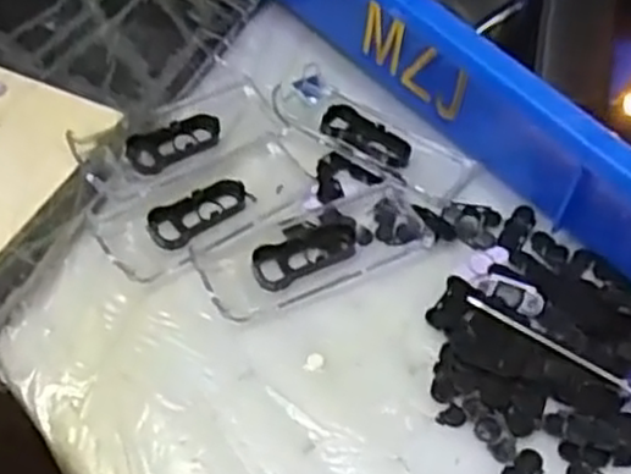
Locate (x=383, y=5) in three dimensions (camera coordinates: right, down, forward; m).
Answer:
(0.035, -0.117, 0.439)

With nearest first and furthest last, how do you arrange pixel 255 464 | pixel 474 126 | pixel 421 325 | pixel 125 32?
pixel 255 464 < pixel 421 325 < pixel 474 126 < pixel 125 32

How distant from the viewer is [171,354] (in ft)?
1.206

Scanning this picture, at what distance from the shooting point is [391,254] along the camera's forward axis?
404 mm

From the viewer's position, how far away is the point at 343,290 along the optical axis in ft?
1.289

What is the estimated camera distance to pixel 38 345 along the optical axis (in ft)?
1.195

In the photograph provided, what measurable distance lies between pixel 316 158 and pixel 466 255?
0.095m

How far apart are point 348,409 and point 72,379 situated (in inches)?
4.54

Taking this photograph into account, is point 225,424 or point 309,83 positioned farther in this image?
point 309,83

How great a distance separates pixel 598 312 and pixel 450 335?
0.220ft

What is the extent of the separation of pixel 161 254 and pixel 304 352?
81 mm

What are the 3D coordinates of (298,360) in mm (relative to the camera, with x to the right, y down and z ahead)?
(-7, 54, 371)

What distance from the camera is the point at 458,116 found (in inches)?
17.47

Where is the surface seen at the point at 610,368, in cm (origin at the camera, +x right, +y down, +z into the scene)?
(12.6, 5.6, 36.9)

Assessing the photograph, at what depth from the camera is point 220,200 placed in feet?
1.381

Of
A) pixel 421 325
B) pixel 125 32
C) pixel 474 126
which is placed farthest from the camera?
pixel 125 32

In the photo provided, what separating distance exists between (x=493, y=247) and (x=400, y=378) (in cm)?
8.6

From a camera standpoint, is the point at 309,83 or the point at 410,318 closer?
the point at 410,318

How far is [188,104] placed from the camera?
1.517 ft

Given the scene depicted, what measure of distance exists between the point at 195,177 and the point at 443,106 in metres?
0.132

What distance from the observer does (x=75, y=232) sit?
1.308 ft

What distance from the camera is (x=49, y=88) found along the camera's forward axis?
46.3cm

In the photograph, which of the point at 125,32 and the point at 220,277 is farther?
the point at 125,32
